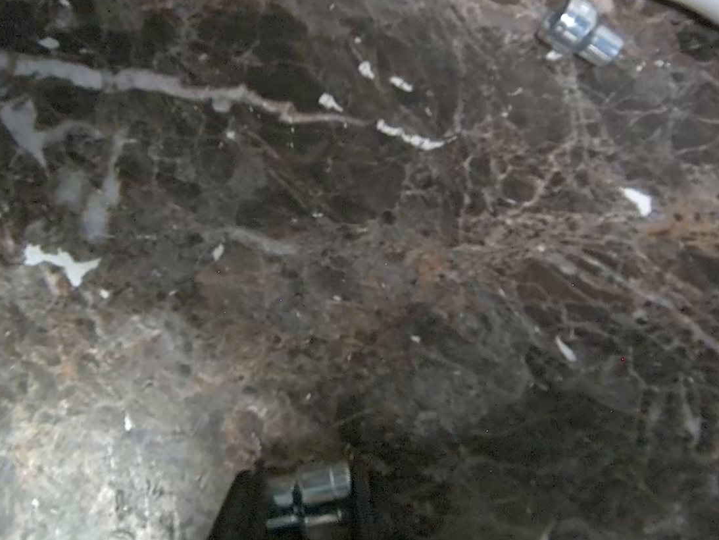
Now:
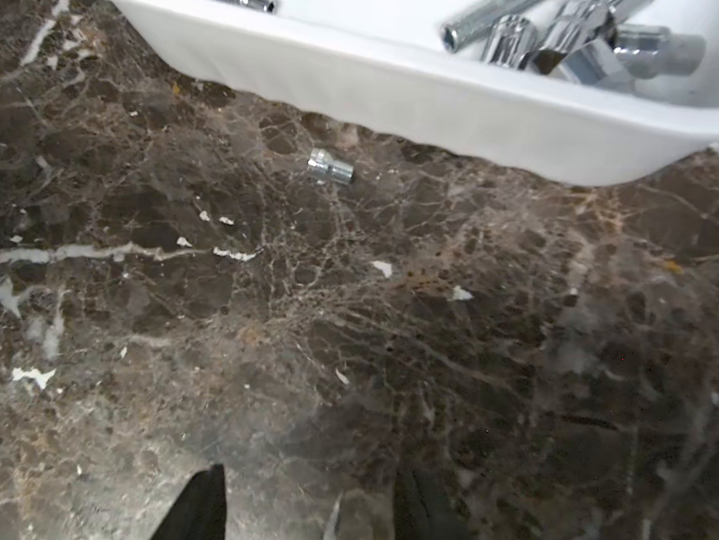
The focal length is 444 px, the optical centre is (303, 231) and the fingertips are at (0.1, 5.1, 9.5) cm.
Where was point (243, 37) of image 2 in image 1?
out of view
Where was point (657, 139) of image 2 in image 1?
out of view
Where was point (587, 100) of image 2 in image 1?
out of view
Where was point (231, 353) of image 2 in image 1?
[393, 285]
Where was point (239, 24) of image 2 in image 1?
out of view
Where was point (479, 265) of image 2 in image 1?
out of view
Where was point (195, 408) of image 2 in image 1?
[330, 358]
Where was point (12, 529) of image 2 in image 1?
[4, 500]
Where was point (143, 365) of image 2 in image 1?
[249, 277]
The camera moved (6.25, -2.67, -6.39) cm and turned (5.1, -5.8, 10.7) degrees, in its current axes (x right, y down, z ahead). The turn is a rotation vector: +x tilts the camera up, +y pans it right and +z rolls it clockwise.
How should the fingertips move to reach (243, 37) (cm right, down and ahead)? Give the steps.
In image 1: out of view, so can't triangulate
Estimated depth ≈ 13.2 cm
Right of the camera ≈ -1.8 cm
Down from the camera ≈ -5.4 cm
Offset = (right, down, depth) - fingertips = (-1.8, -5.4, 13.2) - (0.1, 5.1, 9.5) = (-1.9, -10.5, 3.7) cm
Between the fingers? no
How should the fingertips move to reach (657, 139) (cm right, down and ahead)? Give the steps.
In image 1: out of view, so can't triangulate
Estimated depth ≈ 10.8 cm
Right of the camera = (x - centre x) · depth / focal length = (657 - 303) · 10.8 / 444 = 8.6 cm
Down from the camera = (y - centre y) · depth / focal length = (139 - 231) · 10.8 / 444 = -2.2 cm
Offset = (right, down, depth) - fingertips = (8.6, -2.2, 10.8) - (0.1, 5.1, 9.5) = (8.5, -7.3, 1.3) cm
Between the fingers? no
